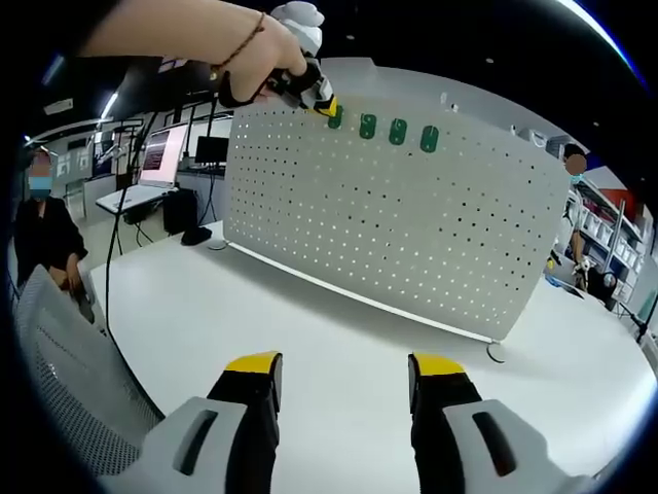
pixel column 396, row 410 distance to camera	20.9 centimeters.
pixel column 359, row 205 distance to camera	36.3 centimeters.
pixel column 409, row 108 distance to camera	27.7 centimeters.
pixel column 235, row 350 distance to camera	24.9 centimeters.
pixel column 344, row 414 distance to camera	19.8 centimeters.
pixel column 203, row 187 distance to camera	205.0 centimeters.
